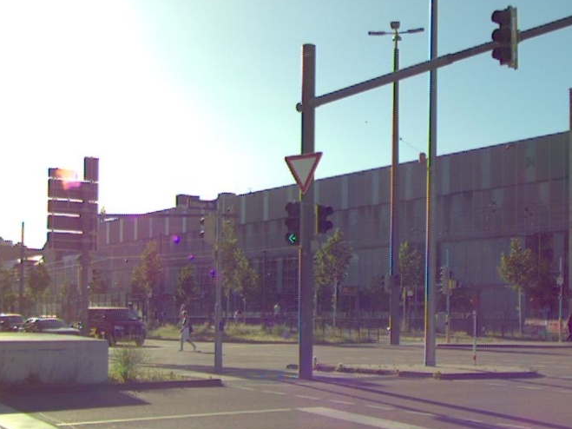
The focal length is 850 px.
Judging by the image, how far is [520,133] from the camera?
3155 inches

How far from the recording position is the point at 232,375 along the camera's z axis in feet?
48.5

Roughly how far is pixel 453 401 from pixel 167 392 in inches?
162

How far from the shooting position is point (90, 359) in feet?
44.1

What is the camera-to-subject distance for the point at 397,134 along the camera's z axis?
4182 cm

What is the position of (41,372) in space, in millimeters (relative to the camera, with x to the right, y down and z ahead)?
(-3794, 2347, 12912)

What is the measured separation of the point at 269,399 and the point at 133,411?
6.73ft

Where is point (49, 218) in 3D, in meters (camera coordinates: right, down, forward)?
(-9.06, 0.15, 32.51)

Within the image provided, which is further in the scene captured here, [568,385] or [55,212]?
[55,212]

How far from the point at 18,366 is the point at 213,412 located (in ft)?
13.3

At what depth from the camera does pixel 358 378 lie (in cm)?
1541

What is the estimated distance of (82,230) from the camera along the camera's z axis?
1287 inches

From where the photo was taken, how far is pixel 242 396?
11.9 m

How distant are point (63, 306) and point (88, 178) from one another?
43399mm

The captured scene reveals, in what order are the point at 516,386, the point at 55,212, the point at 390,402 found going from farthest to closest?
the point at 55,212 > the point at 516,386 > the point at 390,402

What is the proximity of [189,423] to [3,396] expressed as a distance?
3.39 m

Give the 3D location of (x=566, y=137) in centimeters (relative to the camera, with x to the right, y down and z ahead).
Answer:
(2425, -628, 7623)

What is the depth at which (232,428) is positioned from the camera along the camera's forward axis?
30.0 ft

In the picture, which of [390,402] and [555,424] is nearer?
[555,424]

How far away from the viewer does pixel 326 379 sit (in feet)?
48.5

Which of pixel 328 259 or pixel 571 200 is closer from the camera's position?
pixel 328 259

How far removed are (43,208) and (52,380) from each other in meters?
20.6

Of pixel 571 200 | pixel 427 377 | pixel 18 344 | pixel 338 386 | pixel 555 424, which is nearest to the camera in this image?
pixel 555 424
